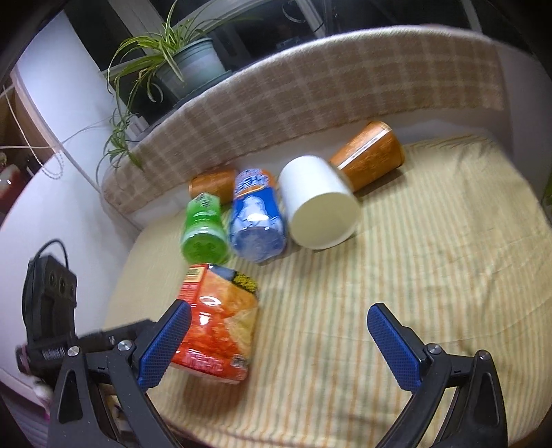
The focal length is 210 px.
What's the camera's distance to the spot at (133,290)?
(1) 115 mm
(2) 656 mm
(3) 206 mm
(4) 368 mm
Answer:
4
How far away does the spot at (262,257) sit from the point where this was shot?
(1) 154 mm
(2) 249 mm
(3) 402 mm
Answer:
2
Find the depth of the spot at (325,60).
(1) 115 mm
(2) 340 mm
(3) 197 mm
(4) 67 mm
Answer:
3
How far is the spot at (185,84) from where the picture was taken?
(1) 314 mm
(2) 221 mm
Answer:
1
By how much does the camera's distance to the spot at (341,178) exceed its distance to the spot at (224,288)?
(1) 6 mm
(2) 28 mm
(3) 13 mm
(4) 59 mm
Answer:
4
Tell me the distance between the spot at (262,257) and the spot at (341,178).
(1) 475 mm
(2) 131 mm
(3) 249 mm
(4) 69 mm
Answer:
2
